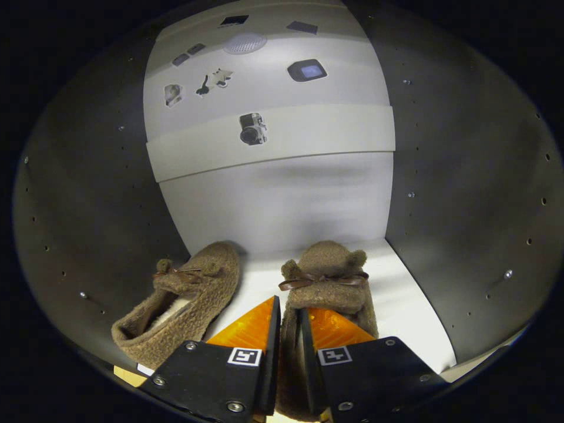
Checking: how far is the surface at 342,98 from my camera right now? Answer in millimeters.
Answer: The camera is 189 millimeters from the surface at 342,98.
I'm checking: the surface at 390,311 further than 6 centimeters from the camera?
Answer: Yes
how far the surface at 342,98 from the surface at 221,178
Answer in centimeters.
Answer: It comes to 19.2 centimeters.
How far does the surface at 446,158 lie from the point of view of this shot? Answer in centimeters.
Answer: Its depth is about 11.3 centimeters.
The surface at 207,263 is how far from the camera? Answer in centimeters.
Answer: It's about 19.8 centimeters away.
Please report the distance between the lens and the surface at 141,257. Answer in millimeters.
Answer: 189 millimeters, roughly.
